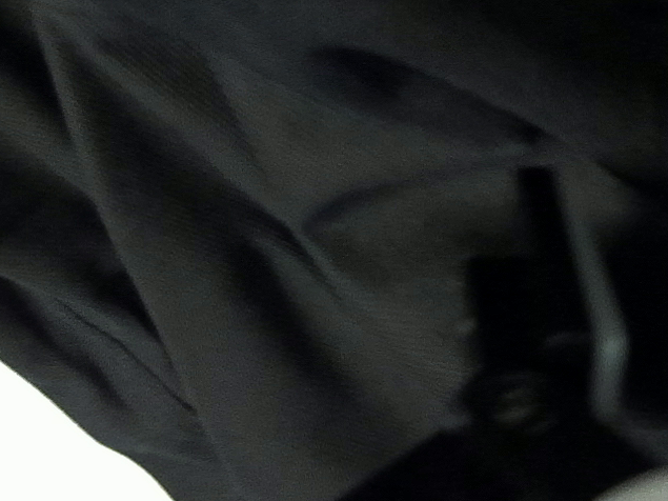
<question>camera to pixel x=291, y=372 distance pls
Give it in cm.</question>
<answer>20.9 cm.</answer>
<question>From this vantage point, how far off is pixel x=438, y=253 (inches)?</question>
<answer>6.8 in.</answer>
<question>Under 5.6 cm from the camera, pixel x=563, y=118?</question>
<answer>No.</answer>
